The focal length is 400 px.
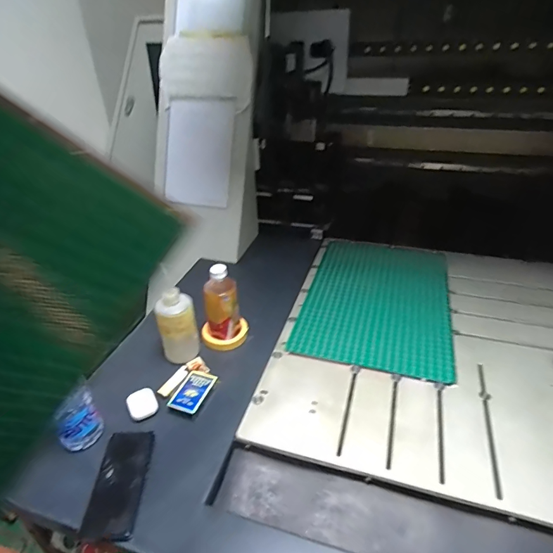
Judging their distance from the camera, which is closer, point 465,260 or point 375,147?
point 465,260

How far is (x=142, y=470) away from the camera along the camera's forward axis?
0.65m

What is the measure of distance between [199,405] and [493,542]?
500 millimetres

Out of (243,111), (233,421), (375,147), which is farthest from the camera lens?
(375,147)

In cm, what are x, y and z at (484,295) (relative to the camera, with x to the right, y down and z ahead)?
(52.1, 4.8, 100.5)

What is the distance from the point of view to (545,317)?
36.55 inches

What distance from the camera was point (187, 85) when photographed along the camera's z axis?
1.15m

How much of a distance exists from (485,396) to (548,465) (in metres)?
0.14

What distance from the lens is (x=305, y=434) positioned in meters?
0.68

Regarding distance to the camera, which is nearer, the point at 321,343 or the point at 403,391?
the point at 403,391

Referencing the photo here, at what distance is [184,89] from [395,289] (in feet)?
2.72

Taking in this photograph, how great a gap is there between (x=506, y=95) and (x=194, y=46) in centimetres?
95.4

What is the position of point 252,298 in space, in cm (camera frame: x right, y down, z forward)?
(-5.9, 5.3, 97.5)

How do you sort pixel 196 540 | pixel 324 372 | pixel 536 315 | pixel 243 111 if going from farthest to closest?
pixel 243 111 → pixel 536 315 → pixel 324 372 → pixel 196 540

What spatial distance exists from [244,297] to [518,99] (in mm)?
1045

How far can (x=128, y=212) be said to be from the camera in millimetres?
467

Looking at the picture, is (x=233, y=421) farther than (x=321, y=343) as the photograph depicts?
No

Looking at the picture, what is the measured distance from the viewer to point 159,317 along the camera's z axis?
765mm

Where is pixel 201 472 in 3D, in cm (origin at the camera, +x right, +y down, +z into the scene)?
(-12.2, 31.8, 65.0)

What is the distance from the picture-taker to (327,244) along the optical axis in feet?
4.01

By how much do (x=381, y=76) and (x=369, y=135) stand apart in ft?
0.61

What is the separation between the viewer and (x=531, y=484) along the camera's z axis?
601 millimetres

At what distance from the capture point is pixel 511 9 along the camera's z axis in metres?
1.56
